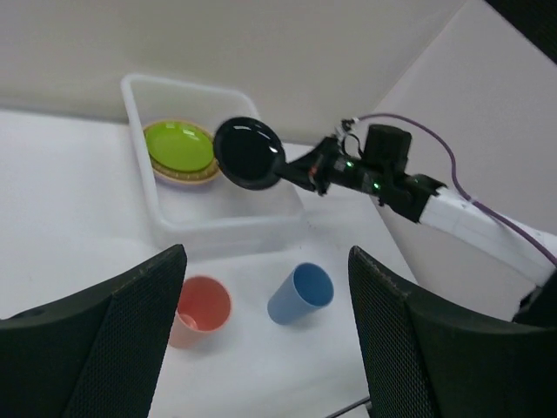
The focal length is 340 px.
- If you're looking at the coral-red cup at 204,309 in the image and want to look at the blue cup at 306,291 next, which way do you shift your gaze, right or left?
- right
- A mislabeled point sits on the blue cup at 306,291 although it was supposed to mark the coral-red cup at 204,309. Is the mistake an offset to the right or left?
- right
